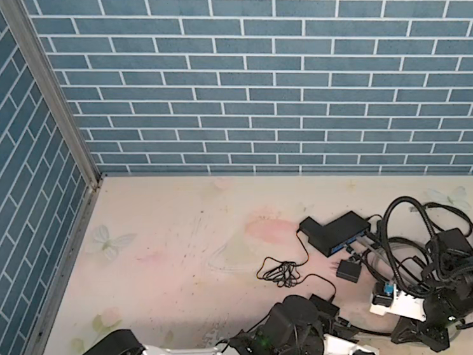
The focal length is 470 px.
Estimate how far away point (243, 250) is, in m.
1.091
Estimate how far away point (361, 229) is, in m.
1.091
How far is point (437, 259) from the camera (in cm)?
75.9
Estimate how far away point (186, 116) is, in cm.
113.6
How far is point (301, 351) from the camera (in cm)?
74.8
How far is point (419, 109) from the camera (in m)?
1.122
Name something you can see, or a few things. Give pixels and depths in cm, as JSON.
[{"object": "small black power adapter", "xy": [348, 270], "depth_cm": 103.7}]
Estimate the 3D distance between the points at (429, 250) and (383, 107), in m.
0.452
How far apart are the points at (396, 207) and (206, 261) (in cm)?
47.5
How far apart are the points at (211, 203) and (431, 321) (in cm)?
64.0
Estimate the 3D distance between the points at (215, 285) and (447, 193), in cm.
63.4
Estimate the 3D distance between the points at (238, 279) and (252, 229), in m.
0.141
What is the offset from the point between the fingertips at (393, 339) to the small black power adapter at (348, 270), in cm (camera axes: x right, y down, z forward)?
-6.1, -10.5, 18.5
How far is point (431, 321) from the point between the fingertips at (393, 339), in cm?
11.0
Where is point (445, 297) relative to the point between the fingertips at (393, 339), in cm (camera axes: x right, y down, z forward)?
6.3, -9.4, -10.4
